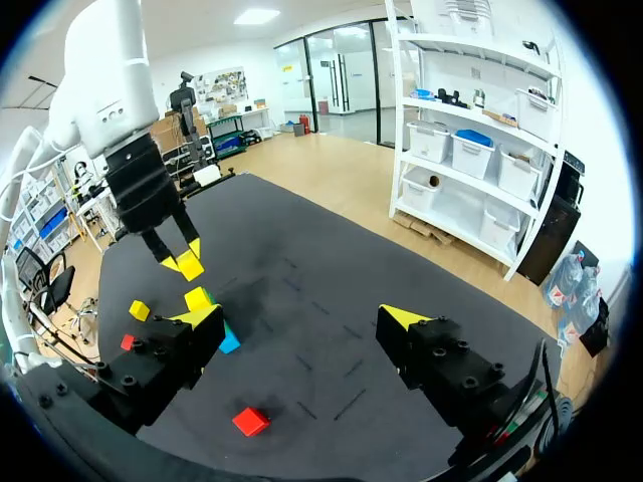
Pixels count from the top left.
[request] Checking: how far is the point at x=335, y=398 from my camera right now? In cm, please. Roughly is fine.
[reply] 21
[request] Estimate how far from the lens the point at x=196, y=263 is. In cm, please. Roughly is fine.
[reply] 28
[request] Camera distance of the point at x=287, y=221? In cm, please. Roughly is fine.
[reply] 53
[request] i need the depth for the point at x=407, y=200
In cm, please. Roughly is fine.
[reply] 148
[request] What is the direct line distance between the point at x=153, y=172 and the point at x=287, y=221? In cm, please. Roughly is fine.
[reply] 38
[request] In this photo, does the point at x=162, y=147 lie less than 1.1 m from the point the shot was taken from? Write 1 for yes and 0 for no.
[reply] 0
